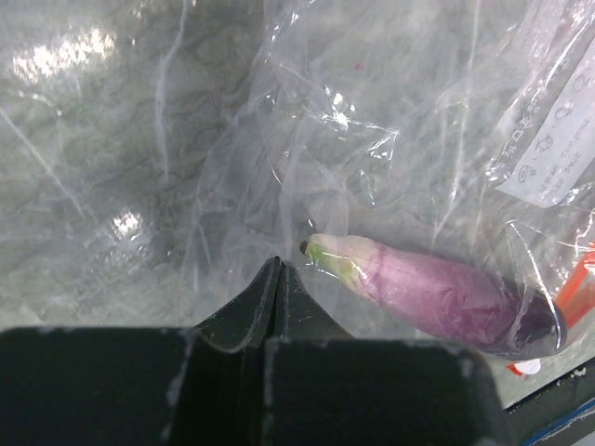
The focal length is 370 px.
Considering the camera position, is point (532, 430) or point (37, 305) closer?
point (37, 305)

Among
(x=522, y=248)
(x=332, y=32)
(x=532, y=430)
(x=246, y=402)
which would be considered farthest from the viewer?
(x=532, y=430)

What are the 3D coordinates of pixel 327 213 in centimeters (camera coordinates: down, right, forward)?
(-0.6, 1.5, 17.6)

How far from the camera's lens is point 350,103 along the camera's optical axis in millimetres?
158

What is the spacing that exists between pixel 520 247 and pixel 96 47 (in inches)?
9.88

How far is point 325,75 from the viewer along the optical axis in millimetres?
149

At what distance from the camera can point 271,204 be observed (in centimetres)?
16.5

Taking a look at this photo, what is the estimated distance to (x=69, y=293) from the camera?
0.152 metres

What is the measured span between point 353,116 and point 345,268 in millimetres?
71

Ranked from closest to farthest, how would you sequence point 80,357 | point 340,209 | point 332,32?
point 80,357, point 332,32, point 340,209

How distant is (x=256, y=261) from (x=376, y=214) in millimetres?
66

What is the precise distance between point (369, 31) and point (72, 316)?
0.175 metres

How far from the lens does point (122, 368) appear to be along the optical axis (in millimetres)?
31

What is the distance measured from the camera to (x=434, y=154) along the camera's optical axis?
0.183 m

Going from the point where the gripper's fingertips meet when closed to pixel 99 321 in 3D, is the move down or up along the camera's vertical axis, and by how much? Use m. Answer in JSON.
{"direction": "down", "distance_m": 0.026}

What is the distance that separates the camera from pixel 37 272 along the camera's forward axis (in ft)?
0.474

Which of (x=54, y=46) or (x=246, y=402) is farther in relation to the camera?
(x=54, y=46)

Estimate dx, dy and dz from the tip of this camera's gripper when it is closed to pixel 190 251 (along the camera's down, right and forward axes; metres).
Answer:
(-0.006, -0.041, 0.013)

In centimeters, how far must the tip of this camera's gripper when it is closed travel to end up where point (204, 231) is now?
3.9

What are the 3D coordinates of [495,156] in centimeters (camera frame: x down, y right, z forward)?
(-3.7, 10.8, 19.6)

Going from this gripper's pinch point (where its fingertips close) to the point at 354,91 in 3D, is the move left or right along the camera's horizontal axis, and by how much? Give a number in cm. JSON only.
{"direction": "right", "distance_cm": 3.1}

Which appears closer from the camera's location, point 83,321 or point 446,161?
point 83,321

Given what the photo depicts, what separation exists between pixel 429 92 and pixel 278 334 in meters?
0.139

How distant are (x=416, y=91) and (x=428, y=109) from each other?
0.036 ft

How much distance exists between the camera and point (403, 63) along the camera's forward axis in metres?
0.158

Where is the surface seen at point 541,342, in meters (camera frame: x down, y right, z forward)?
(0.061, 0.129, 0.189)

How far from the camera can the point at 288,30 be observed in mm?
138
